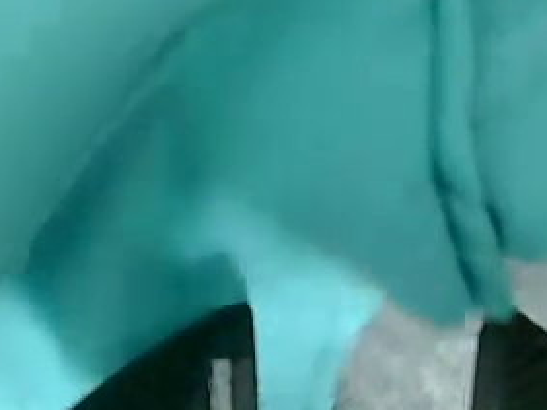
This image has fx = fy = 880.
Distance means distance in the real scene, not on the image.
- For the log: distance between pixel (509, 131) and pixel (542, 407)? Roughly is fine.
- 3 cm.
- Which object has the greater depth, pixel (400, 335) or pixel (509, 131)?
(1) pixel (400, 335)
(2) pixel (509, 131)
- (1) pixel (400, 335)
- Need depth of pixel (542, 407) from the camera.
(1) 5 cm
(2) 10 cm
- (2) 10 cm
- How far is pixel (164, 170) from where the picture was taken?
(1) 12 cm
(2) 6 cm
- (1) 12 cm
- How far away does pixel (544, 158) sit from the point where this was shot?
(1) 6 cm
(2) 12 cm
- (2) 12 cm
- From where this photo was taken, how far away is pixel (287, 352)?
(1) 13 cm
(2) 20 cm
- (1) 13 cm
- Say the depth of pixel (357, 389).
(1) 27 cm
(2) 15 cm
- (2) 15 cm
- Kindly provide the distance between pixel (287, 352) and pixel (164, 170).
(1) 10 cm
(2) 6 cm
(3) 3 cm
(4) 18 cm
- (3) 3 cm
